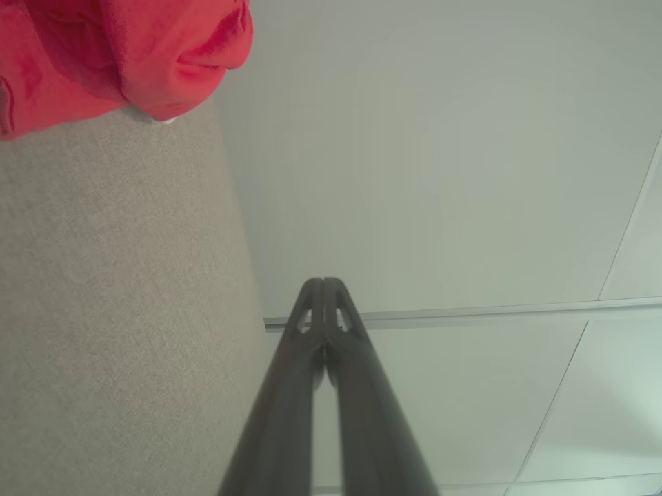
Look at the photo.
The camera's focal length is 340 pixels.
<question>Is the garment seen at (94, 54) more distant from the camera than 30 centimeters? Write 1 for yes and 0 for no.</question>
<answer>0</answer>
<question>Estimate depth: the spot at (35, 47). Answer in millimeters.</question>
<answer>130 millimeters.</answer>
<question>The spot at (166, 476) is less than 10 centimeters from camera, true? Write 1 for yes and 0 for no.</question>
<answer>0</answer>
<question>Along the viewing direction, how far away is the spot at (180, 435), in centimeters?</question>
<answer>25.5 centimeters.</answer>
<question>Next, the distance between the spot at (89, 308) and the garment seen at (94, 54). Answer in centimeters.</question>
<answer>12.7 centimeters.</answer>
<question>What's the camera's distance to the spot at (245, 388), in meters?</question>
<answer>0.411 meters.</answer>
